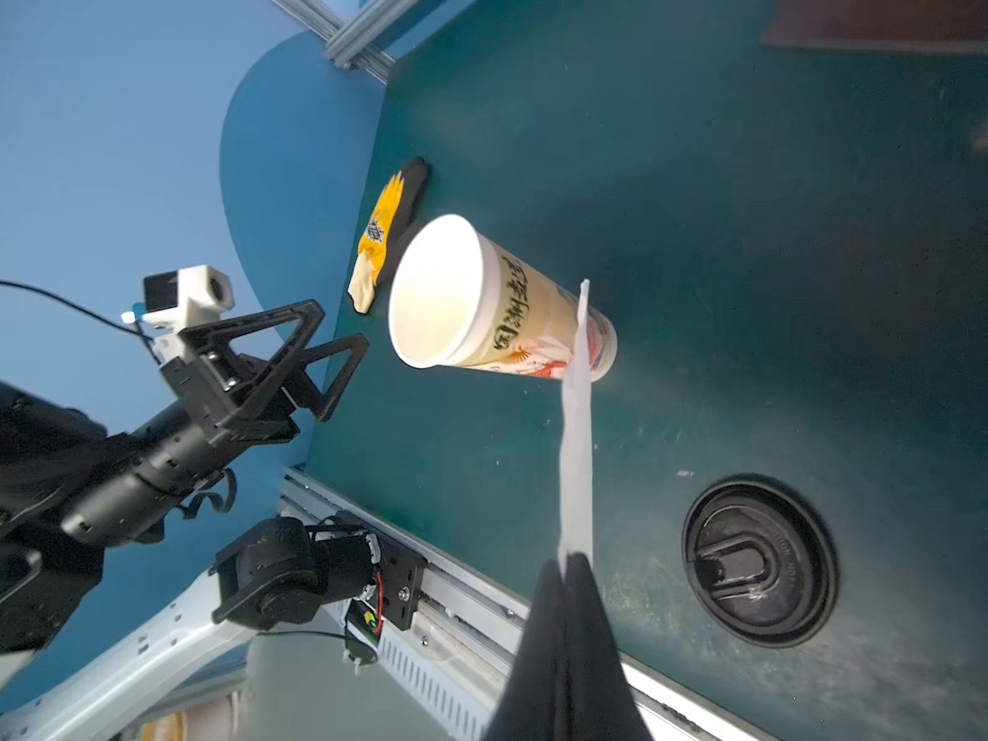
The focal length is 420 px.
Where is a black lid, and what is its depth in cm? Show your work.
Location: (761, 572)
Edges: (707, 610), (812, 514)
Span in pixels = sqrt((812 - 707)^2 + (610 - 514)^2) = 142 px
True span: about 8.6 cm
Distance = focal length * true span / span in pixels = 420 * 8.6 / 142 = 25.4 cm
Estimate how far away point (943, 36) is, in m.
0.248
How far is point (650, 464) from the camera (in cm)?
31.3
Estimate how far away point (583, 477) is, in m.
0.092
